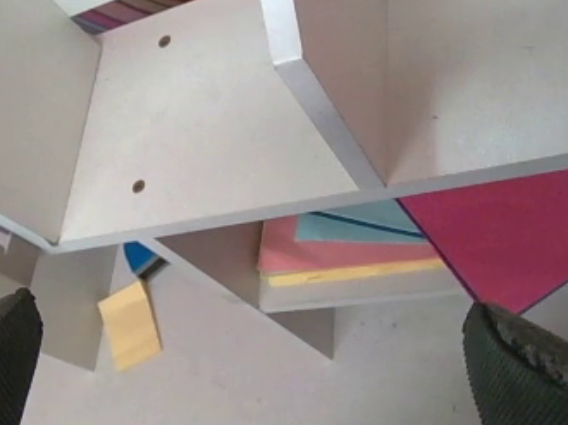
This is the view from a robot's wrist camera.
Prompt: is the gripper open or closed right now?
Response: it's open

Prompt: From where this photo was taken, how far away is the pink folder at x=553, y=227 in metres? Roughly is fine. Digits only.
Response: 0.36

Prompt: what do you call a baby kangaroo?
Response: a joey

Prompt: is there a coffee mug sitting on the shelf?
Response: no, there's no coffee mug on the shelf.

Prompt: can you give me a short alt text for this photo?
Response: a gripper's view of a white shelf unit with colorful paper-like items tucked into it and a small yellow piece lying below.

